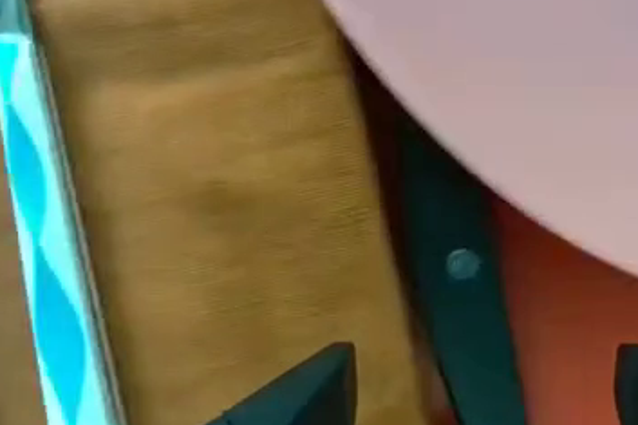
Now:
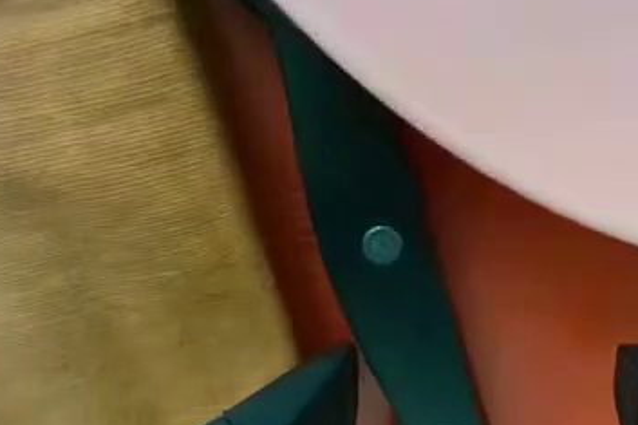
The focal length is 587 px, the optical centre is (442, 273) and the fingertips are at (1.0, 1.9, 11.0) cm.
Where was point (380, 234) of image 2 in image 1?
[462, 255]
